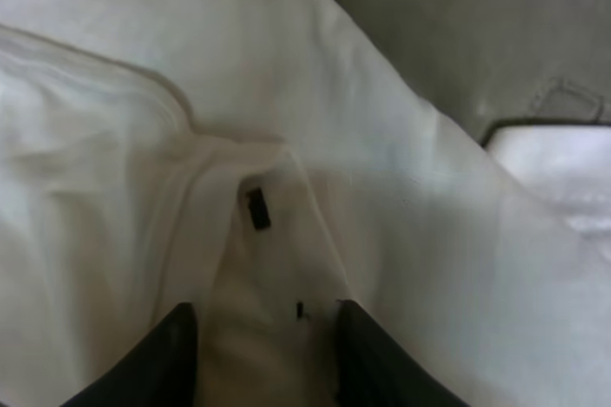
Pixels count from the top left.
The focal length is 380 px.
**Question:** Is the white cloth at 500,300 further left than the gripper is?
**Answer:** No

